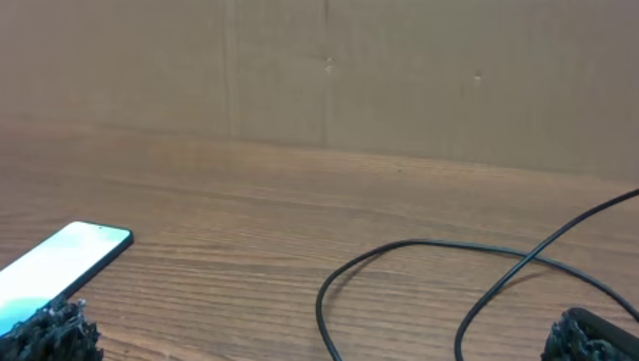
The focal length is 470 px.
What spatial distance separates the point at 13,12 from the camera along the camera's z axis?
0.705m

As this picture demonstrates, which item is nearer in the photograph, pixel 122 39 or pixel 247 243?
pixel 247 243

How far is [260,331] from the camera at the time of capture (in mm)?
358

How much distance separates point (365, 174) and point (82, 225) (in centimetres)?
32.3

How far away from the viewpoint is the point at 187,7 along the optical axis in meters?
0.625

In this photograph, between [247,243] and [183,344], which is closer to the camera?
[183,344]

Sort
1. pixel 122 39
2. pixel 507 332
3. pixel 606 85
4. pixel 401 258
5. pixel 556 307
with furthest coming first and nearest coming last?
pixel 122 39 > pixel 606 85 > pixel 401 258 > pixel 556 307 > pixel 507 332

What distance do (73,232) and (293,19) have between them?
0.355 m

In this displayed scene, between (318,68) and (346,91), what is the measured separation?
0.049m

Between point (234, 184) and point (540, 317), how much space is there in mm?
363

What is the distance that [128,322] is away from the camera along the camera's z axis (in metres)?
0.370

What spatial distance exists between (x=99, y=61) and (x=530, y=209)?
633mm

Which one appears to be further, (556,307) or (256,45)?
(256,45)

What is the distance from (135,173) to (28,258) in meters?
0.195

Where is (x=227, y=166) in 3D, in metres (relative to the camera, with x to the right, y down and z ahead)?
(-0.122, -0.020, 0.628)

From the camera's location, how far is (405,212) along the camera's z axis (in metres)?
0.508

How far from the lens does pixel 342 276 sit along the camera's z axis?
1.355 feet

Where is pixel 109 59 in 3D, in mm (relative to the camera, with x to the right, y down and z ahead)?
(-313, -181, 695)

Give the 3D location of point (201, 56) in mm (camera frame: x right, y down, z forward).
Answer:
(-165, -174, 652)

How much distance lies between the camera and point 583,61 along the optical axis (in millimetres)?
520

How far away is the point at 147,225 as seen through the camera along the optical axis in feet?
1.632

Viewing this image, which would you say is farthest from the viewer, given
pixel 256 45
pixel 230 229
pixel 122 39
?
pixel 122 39

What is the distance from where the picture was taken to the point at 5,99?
788 millimetres
